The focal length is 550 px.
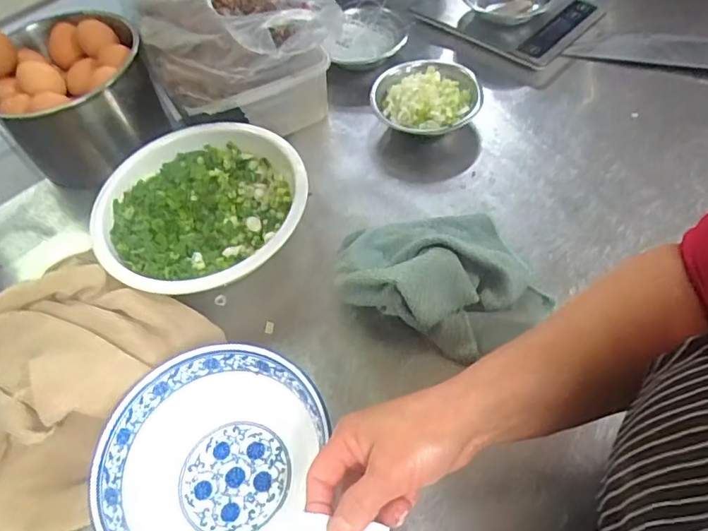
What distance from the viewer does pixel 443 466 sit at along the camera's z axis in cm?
31.3

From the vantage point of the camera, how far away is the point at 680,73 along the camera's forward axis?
2.239 feet

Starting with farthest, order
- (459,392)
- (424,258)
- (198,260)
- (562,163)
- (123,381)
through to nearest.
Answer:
(562,163)
(198,260)
(424,258)
(123,381)
(459,392)

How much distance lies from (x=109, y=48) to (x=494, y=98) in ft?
1.565

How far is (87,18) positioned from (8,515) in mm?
567

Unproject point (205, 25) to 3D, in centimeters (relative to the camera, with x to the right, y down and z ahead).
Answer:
(-16.7, -27.1, 61.7)

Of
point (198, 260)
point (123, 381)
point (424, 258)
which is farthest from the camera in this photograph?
point (198, 260)

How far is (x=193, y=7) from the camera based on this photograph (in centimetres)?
60.2

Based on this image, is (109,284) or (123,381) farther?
(109,284)

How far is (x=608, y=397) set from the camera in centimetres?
34.5

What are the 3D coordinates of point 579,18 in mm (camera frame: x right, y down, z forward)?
(307, -336, 744)

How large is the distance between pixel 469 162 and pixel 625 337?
34.0 cm

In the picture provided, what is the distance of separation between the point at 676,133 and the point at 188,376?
1.884 ft

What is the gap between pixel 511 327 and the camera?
50.3 centimetres

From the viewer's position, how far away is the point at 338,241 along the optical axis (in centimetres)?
57.0

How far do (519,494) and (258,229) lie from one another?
0.348 meters

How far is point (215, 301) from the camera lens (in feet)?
1.844

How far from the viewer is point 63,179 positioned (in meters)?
0.682

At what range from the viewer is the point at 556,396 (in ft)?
1.081

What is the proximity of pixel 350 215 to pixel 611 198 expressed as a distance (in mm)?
274

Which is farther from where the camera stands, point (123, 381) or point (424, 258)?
point (424, 258)

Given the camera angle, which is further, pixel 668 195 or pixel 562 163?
pixel 562 163

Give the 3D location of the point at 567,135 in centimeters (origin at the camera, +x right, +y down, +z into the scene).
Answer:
(25.1, -15.2, 64.2)
